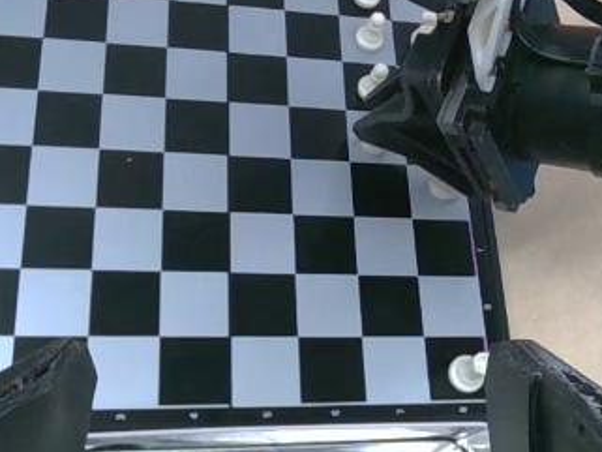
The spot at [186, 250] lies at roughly 39.1 cm from the camera.
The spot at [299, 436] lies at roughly 36.9 cm from the camera.
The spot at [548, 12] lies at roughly 31.9 cm from the camera.
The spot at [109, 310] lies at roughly 37.4 cm from the camera.
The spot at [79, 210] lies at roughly 38.9 cm from the camera.
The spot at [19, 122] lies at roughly 40.0 cm from the camera.
